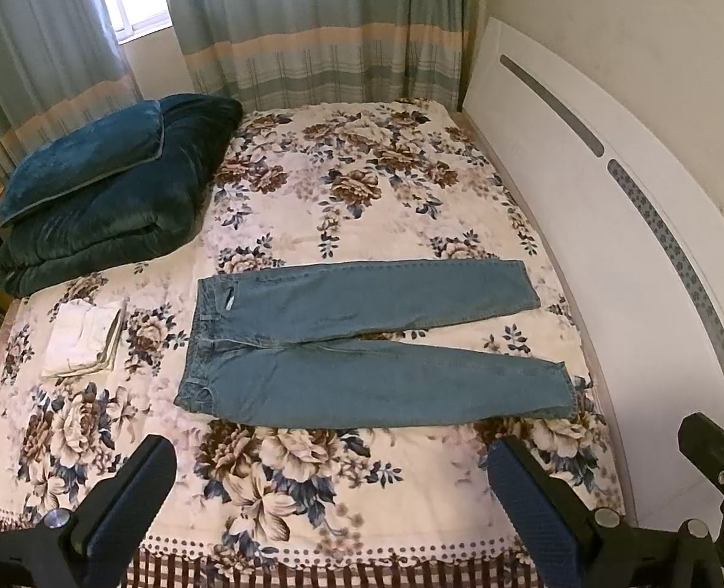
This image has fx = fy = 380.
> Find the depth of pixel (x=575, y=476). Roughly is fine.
About 43 cm from the camera.
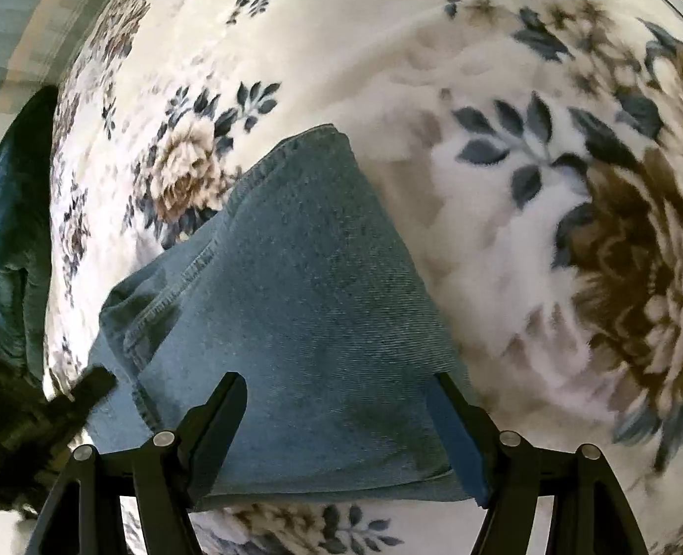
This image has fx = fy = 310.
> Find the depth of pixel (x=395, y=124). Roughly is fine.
About 18 cm from the camera.
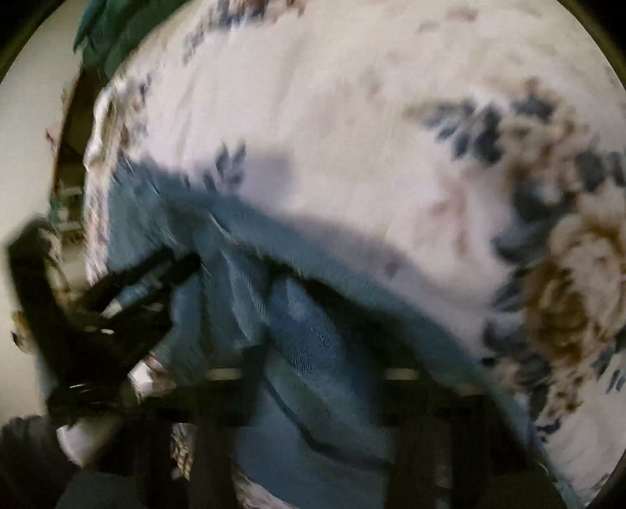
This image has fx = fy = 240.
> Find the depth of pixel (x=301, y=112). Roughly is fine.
About 14 cm from the camera.
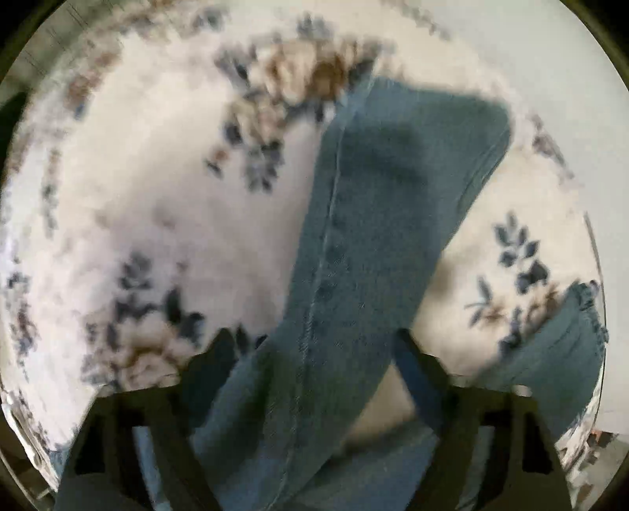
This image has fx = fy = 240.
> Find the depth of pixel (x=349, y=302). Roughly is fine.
About 15 cm from the camera.
